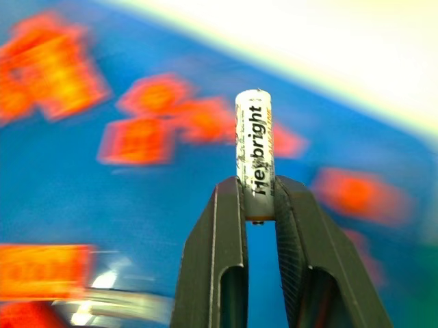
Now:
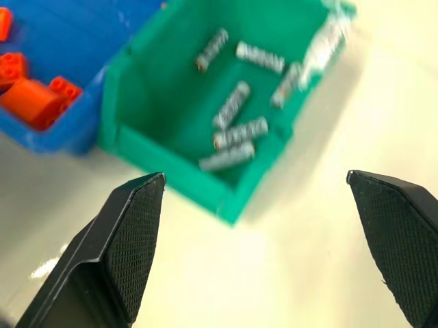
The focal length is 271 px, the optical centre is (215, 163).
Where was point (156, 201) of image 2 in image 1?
on the gripper
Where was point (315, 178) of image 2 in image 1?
out of view
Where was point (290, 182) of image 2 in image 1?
out of view
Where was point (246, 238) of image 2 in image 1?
out of view
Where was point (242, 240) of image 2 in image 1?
out of view
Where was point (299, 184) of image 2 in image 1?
out of view
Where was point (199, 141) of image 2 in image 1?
out of view
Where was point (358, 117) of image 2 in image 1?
out of view
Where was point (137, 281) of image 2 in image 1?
on the gripper
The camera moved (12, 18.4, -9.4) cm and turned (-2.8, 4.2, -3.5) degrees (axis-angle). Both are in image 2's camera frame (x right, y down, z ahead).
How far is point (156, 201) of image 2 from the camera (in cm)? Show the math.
Match in image 1: it moves with the camera, so can't triangulate
Estimated depth ≈ 9.3 cm
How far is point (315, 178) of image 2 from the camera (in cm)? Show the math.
Match in image 1: out of view, so can't triangulate
Estimated depth ≈ 23.5 cm
